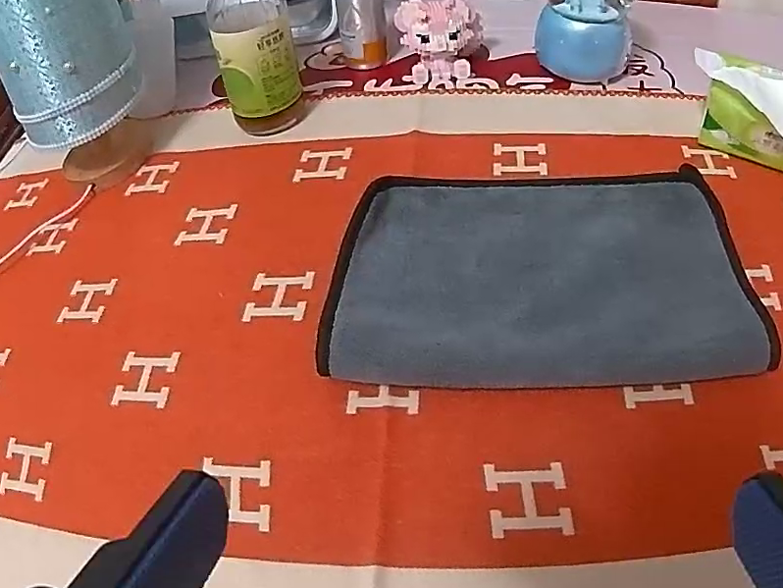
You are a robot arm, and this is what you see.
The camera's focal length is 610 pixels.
Which is the smaller physical object here, the grey towel at (547, 279) or the green tissue pack? Return JSON.
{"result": "green tissue pack"}
Which is it in the photo: is the green tissue pack to the left or to the right of the grey towel at (547, 279)? Return JSON.
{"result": "right"}
To head to the grey towel at (547, 279), should the green tissue pack move down or up in the image? Return JSON.
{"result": "down"}
In the picture, is the snow globe further left or further right than the teal lamp? Return JSON.
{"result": "right"}
in this photo, which way does the grey towel at (547, 279) have to slide to end up at the bottle: right or left? Return JSON.
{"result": "left"}
relative to the green tissue pack, is the bottle down or up in the photo
Return JSON.
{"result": "up"}
For moving the green tissue pack to the snow globe, state the direction in the image: up or down. Return JSON.
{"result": "up"}
